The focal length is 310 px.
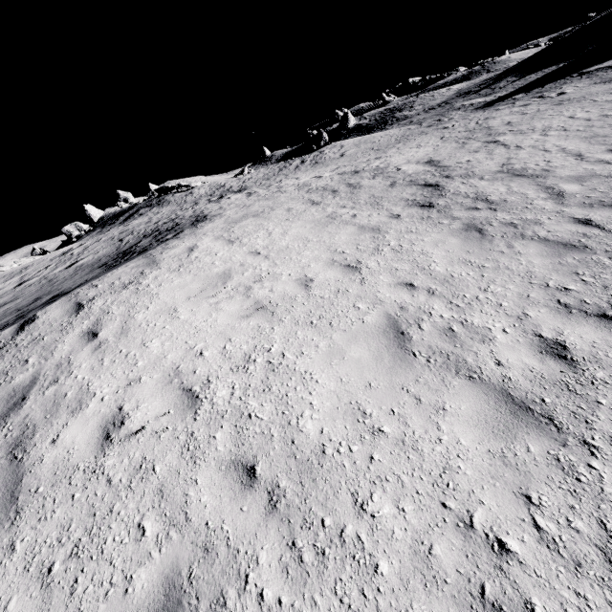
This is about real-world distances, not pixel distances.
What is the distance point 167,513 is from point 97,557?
2.24 ft

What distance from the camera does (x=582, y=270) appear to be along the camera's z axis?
5.13 m

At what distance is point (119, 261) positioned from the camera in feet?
38.3

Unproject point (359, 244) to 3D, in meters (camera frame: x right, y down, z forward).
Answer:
(1.32, -1.53, 7.60)

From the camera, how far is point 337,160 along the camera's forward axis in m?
25.0

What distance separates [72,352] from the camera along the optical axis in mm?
5422

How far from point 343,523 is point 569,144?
13845 millimetres

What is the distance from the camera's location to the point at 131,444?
3814 millimetres

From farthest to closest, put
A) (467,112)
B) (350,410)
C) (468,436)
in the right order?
(467,112) > (350,410) > (468,436)

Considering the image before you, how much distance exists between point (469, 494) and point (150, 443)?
3570mm

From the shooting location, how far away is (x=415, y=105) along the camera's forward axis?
5100 cm

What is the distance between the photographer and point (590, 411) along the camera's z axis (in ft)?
10.8

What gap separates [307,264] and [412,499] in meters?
5.23

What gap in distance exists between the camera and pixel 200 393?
4254mm

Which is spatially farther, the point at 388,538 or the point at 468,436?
the point at 468,436

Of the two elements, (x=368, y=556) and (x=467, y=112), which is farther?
(x=467, y=112)

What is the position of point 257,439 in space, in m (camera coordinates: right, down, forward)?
(-0.57, 1.57, 3.59)

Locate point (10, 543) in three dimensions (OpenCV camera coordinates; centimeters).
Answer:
(-305, 245, 315)

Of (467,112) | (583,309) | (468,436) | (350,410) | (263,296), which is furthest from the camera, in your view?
(467,112)

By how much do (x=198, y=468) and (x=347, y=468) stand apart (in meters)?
1.67

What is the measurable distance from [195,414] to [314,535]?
2057mm

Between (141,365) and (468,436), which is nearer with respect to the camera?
(468,436)

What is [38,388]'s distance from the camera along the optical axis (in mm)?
4848
